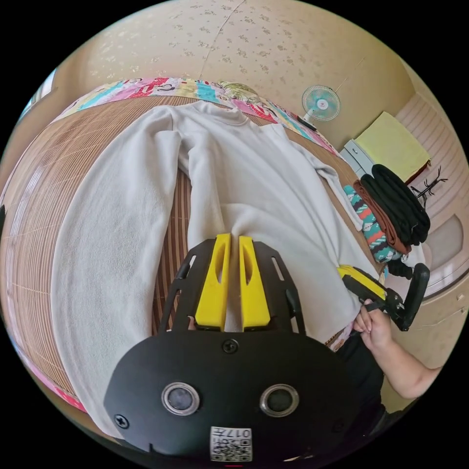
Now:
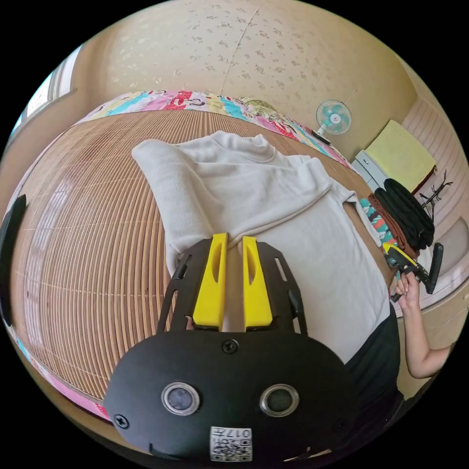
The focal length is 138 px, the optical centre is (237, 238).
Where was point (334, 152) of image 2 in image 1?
[320, 138]
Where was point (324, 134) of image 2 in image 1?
[310, 120]
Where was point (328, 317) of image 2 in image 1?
hidden
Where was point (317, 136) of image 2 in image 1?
[303, 121]
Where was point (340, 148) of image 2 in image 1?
[327, 135]
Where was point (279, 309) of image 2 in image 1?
on the gripper
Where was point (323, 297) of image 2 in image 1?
hidden
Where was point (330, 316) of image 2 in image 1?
hidden
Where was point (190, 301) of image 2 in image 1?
on the gripper
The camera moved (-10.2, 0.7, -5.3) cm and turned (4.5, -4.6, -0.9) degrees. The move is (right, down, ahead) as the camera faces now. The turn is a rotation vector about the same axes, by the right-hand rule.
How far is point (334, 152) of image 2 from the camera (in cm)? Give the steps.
In image 1: (320, 138)
Lens distortion: too large to triangulate
Depth: about 99.0 cm
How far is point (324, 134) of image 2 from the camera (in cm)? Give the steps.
In image 1: (310, 120)
Lens distortion: too large to triangulate
Depth: about 111.2 cm
